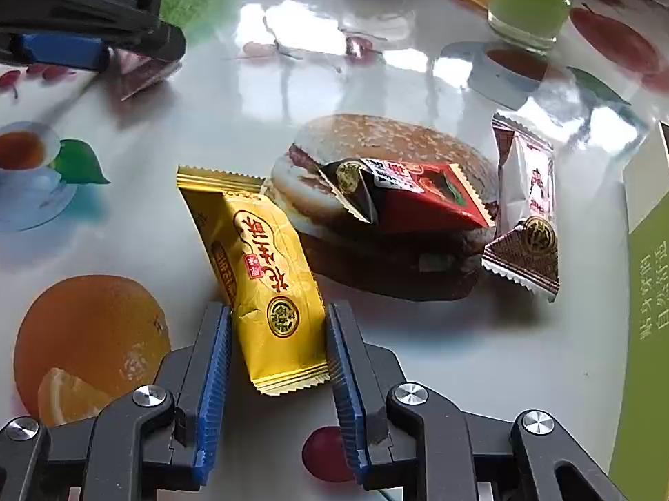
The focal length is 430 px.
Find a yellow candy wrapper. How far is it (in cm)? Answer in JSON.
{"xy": [254, 249], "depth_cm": 12.2}
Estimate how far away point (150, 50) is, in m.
0.178
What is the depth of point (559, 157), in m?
0.164
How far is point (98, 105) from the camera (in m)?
0.207
